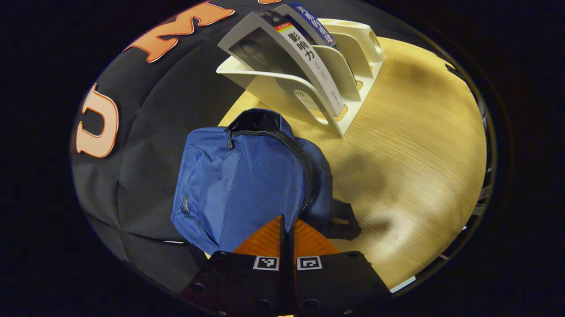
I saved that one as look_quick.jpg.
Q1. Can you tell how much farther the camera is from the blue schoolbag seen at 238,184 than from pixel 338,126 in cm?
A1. Roughly 3.0 centimetres

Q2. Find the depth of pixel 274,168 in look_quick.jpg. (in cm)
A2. Roughly 19.3 centimetres

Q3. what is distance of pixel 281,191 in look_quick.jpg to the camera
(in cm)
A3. Roughly 17.6 centimetres

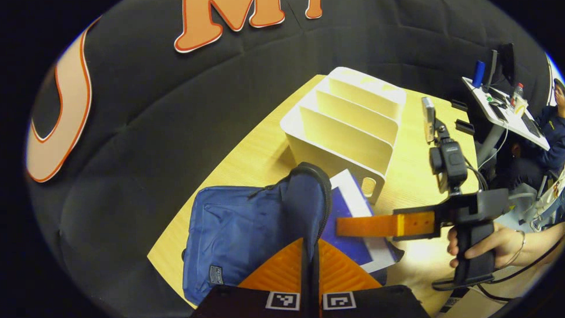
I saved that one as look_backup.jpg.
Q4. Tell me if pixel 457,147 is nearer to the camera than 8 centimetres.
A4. No

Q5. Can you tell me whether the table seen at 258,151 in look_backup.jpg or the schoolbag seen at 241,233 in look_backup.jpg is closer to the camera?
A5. The schoolbag

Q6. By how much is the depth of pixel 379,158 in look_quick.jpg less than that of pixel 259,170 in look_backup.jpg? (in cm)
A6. 37.7 centimetres

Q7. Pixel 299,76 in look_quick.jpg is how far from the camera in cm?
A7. Roughly 17.9 centimetres

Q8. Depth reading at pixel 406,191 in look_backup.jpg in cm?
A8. Roughly 39.9 centimetres

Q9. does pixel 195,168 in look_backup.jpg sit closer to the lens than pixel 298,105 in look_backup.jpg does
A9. No

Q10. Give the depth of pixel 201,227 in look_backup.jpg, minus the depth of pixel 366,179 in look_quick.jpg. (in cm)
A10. 16.5 centimetres

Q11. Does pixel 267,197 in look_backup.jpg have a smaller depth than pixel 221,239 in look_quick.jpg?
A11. No

